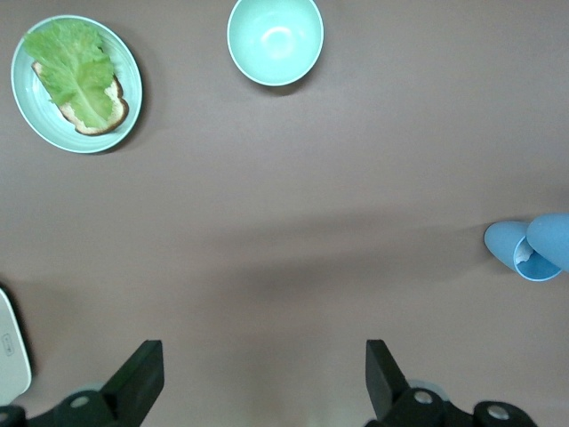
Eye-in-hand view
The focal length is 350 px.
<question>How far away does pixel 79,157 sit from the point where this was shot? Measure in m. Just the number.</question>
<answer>0.57</answer>
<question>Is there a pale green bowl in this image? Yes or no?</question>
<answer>Yes.</answer>
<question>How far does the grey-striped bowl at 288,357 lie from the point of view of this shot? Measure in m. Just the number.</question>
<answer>No grey-striped bowl in view.</answer>
